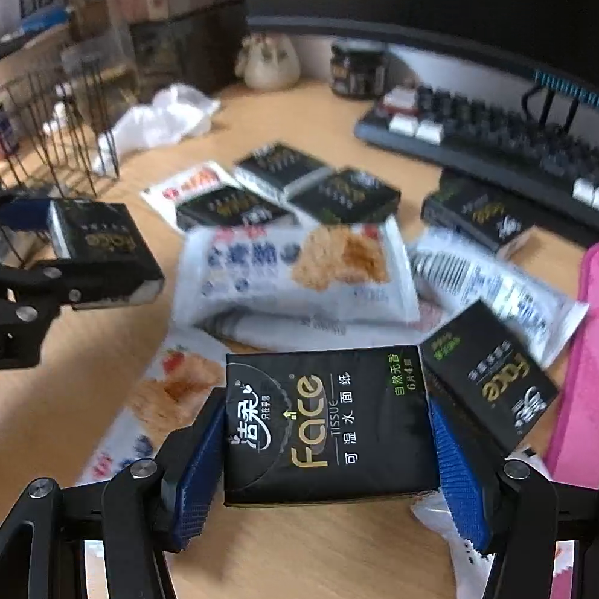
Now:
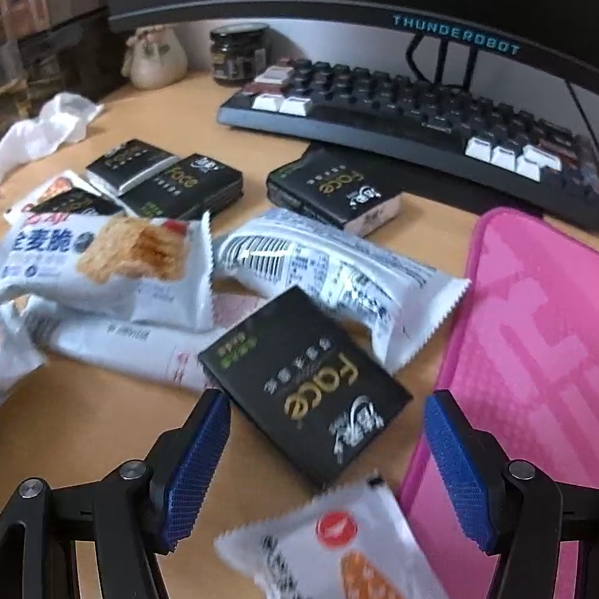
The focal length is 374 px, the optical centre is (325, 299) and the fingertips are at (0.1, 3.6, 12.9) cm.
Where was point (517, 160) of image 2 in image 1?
out of view
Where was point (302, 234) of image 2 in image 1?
[477, 256]
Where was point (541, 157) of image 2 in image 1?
out of view
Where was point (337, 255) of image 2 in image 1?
[509, 277]
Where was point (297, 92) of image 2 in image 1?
[430, 119]
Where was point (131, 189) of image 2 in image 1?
[298, 195]
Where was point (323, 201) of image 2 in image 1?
[478, 229]
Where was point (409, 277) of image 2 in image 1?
[555, 299]
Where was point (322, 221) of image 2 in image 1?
[481, 246]
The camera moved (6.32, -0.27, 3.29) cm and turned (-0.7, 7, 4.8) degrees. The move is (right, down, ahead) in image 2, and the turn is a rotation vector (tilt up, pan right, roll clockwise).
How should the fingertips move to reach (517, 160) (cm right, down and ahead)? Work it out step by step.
In image 1: out of view, so can't triangulate
Estimated depth: about 22.2 cm
Right of the camera: about 13.4 cm
Down from the camera: about -9.7 cm
From the fingertips = (right, down, depth) - fingertips = (13.4, -9.7, 22.2) - (0.1, 3.6, 12.9) = (13.3, -13.3, 9.3) cm
Between the fingers? no
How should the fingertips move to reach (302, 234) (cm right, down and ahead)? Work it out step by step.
In image 1: (477, 256)
Lens distortion: too large to triangulate
Estimated depth: about 15.4 cm
Right of the camera = (x - centre x) * depth / focal length = (302 - 325) * 15.4 / 374 = -0.9 cm
Down from the camera = (y - centre y) * depth / focal length = (234 - 299) * 15.4 / 374 = -2.7 cm
From the fingertips = (right, down, depth) - fingertips = (-0.9, -2.7, 15.4) - (0.1, 3.6, 12.9) = (-1.0, -6.3, 2.5) cm
Between the fingers? no
